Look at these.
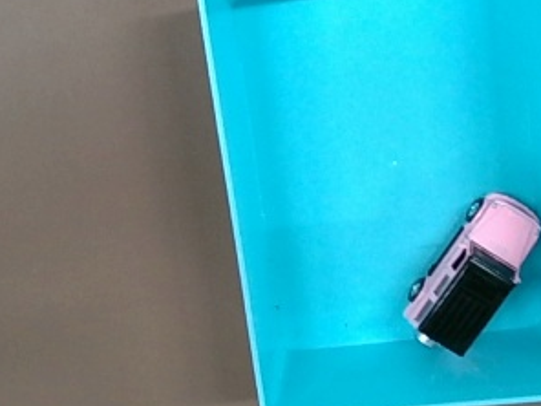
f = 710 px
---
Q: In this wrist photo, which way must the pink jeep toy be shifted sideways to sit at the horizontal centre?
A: left
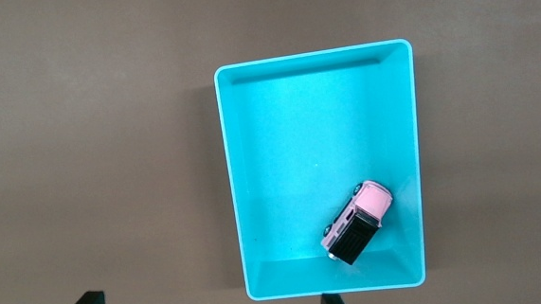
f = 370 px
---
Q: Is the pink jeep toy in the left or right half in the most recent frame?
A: right
